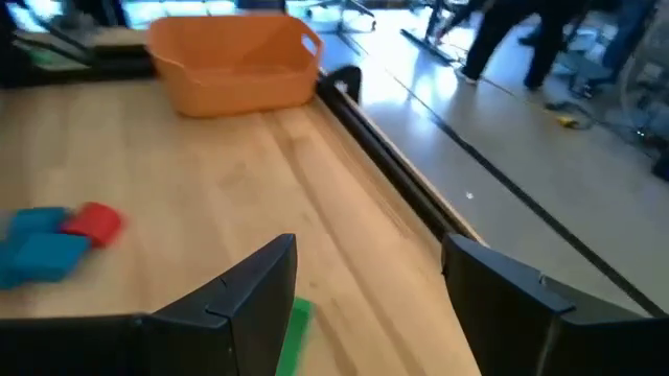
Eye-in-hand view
Tell me the width of the red block @ (96, 222) in the real world. Use centimeters.
=> About 3.4 cm across.
